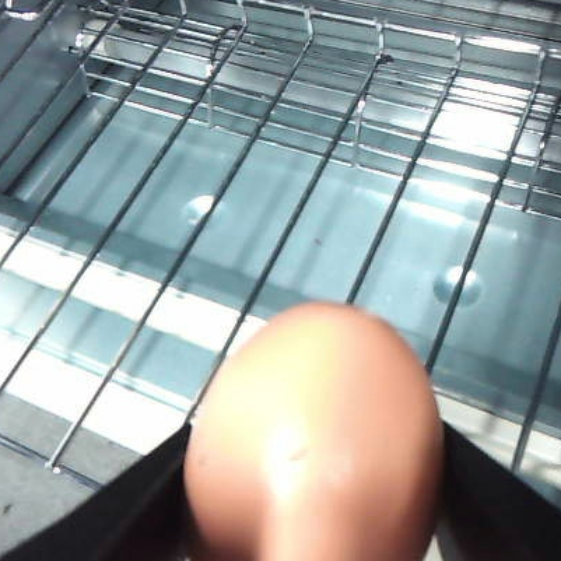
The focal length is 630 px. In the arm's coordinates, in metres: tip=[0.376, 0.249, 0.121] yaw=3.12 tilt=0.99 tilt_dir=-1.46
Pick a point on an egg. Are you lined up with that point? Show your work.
Egg: at (314, 467)
Where the gripper would land if it went straight down: (315, 441)
Gap right in the picture ≈ 0.006 m
Gap up in the picture ≈ -0.018 m
Picture right, in the arm's axes = (cos(yaw), sin(yaw)) = (cos(3.12), sin(3.12)) = (-1.000, 0.022)
Picture up, in the arm's axes = (-sin(yaw), cos(yaw)) = (-0.022, -1.000)
Move = gap right * picture right + gap up * picture up = 0.006 * (-1.000, 0.022) + (-0.018) * (-0.022, -1.000) = (-0.006, 0.018) m
Goal = tip + move = (0.376, 0.249) + (-0.006, 0.018) = (0.370, 0.267) m
Length of the move = sqrt((-0.006)^2 + 0.018^2) = 0.019 m
Lined up (within 0.02 m)? 0.019 < 0.02, so yes
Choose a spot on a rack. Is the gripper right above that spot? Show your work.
Rack: at (314, 182)
Where the gripper would land if it went straight down: (315, 441)
Gap right in the picture ≈ -0.009 m
Gap up in the picture ≈ 0.117 m
Picture right, in the arm's axes = (cos(yaw), sin(yaw)) = (cos(3.12), sin(3.12)) = (-1.000, 0.022)
Picture up, in the arm's axes = (-sin(yaw), cos(yaw)) = (-0.022, -1.000)
Move = gap right * picture right + gap up * picture up = -0.009 * (-1.000, 0.022) + 0.117 * (-0.022, -1.000) = (0.006, -0.117) m
Goal = tip + move = (0.376, 0.249) + (0.006, -0.117) = (0.382, 0.132) m
Length of the move = sqrt(0.006^2 + (-0.117)^2) = 0.117 m
Lined up (within 0.02 m)? 0.117 >= 0.02, so no
